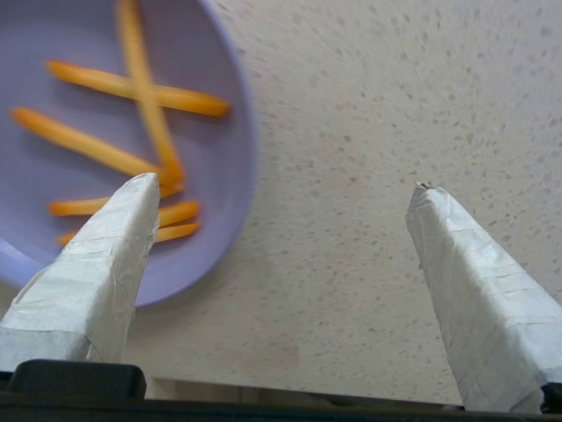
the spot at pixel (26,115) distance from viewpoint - 18.5 centimetres
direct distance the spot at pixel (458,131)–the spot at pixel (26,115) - 21.8 centimetres
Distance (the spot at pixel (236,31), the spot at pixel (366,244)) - 13.1 centimetres
